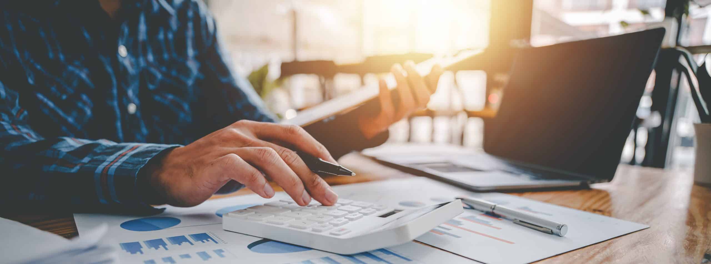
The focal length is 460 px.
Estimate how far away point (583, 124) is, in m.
0.589
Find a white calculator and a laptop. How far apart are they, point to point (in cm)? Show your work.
White calculator: at (338, 224), depth ≈ 34.0 cm
Laptop: at (548, 120), depth ≈ 65.4 cm
Difference in the image plane ≈ 30.0 cm
Depth difference = 65.4 - 34.0 = 31.4 cm
Distance = √(difference in the image plane² + depth difference²) = √(30.0² + 31.4²) = 43.4 cm
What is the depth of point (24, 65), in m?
0.574
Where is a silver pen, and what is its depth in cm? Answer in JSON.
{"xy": [517, 217], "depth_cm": 38.9}
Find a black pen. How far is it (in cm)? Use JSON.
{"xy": [323, 165], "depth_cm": 41.1}
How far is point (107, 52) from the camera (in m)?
0.662
